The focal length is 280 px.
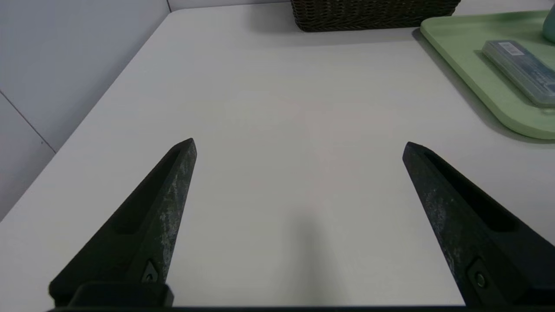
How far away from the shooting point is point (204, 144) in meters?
0.268

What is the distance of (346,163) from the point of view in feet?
0.784

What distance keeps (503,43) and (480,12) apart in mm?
166

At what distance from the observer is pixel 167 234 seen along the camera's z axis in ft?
0.296

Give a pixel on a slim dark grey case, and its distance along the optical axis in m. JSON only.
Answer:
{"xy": [520, 69], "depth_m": 0.293}

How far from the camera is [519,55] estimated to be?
1.029ft

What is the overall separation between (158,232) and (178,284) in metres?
0.112

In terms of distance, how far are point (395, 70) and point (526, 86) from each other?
0.422 feet

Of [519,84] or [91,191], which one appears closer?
[91,191]

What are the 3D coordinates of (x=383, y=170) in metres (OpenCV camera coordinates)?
(0.088, 0.011, 0.231)

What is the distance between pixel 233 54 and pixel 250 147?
8.02 inches

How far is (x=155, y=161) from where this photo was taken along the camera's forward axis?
0.837 feet

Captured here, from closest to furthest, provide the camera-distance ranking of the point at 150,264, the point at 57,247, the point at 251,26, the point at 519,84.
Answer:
the point at 150,264 < the point at 57,247 < the point at 519,84 < the point at 251,26

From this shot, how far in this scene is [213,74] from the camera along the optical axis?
0.365 metres

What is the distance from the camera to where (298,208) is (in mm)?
210

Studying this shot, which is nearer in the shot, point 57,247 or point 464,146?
point 57,247

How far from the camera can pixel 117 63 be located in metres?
0.404

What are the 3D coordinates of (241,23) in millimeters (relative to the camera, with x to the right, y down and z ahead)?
(-62, -237, 490)

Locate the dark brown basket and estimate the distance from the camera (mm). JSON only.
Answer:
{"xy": [373, 15], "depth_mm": 413}
